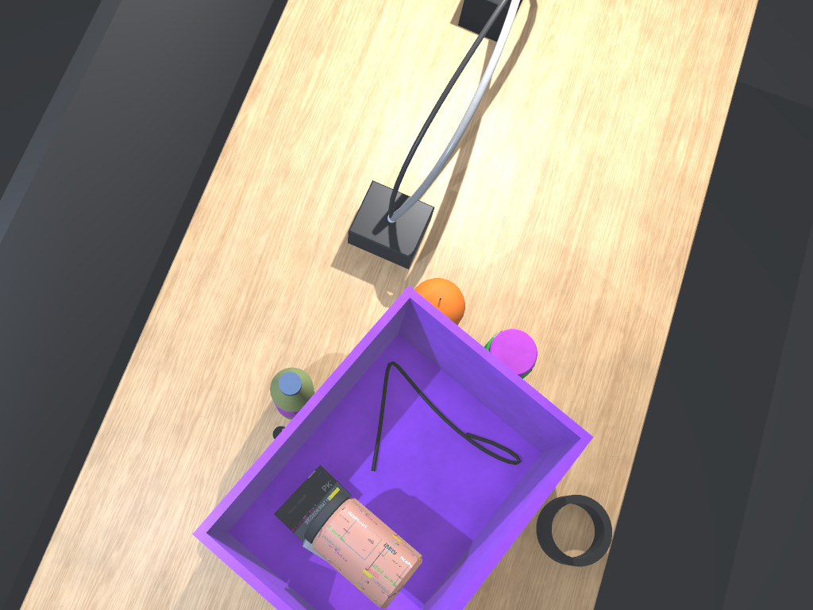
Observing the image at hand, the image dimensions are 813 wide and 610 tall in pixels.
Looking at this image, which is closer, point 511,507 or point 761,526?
point 511,507

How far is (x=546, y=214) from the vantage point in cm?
139.6

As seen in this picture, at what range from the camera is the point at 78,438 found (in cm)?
132.8

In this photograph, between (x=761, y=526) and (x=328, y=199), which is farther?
(x=761, y=526)

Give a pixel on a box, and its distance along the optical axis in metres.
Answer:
[309, 501], 1.226 metres

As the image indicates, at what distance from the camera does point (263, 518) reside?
1244 millimetres

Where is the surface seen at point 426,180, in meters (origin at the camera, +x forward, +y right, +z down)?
(1.211, 0.028, -0.172)

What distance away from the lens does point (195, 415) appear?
127.5 cm

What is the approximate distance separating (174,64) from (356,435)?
1.898 ft

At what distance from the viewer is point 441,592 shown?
46.19 inches

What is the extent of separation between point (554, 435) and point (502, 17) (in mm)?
675

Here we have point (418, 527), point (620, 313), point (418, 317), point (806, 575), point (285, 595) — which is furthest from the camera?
point (806, 575)

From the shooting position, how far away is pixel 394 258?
1.33 meters

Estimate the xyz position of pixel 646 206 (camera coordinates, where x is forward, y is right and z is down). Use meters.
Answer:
(1.413, 0.389, -0.160)

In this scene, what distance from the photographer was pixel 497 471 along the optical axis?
1286 mm

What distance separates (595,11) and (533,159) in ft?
0.99

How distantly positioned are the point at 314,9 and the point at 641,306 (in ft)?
2.37

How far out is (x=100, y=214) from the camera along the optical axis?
110.9 centimetres
